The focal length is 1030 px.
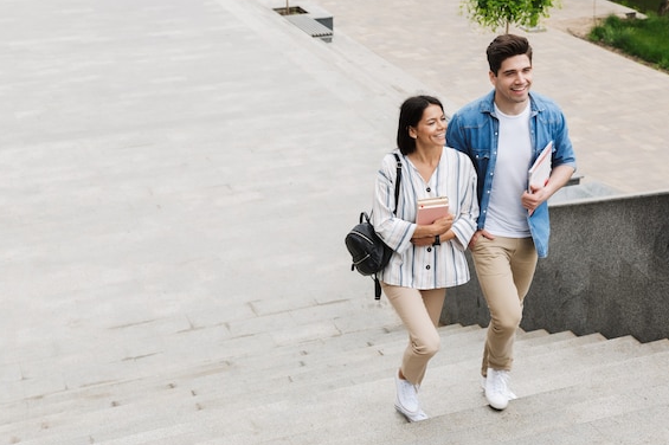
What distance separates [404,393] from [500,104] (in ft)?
4.57

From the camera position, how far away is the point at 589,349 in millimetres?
6069

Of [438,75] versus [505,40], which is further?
[438,75]

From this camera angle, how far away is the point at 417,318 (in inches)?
180

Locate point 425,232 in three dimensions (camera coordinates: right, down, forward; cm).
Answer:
(40, 4, 451)

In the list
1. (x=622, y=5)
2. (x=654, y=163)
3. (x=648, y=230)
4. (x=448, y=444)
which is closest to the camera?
(x=448, y=444)

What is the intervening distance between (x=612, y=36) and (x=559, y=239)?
12.2m

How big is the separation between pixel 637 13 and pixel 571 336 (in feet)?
51.5

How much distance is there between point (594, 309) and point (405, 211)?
252 centimetres

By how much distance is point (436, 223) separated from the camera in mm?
4526

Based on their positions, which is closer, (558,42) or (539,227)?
(539,227)

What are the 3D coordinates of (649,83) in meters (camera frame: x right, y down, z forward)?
(4.84, -2.14, 15.88)

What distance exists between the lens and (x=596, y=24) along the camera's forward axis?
19.3 meters

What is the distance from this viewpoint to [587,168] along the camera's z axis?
41.0 feet

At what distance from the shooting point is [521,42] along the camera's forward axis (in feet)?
14.7

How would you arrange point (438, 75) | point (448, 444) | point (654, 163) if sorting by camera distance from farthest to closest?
1. point (438, 75)
2. point (654, 163)
3. point (448, 444)

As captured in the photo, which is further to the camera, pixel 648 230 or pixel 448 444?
pixel 648 230

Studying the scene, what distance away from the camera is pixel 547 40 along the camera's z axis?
18.2 metres

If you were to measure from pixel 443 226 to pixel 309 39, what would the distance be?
37.8 feet

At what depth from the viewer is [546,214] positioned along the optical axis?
480 centimetres

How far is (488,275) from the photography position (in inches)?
184

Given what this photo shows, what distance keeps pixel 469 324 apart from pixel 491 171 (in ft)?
10.3

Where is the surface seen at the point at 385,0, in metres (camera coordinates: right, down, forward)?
(1.05, -4.56, 21.25)
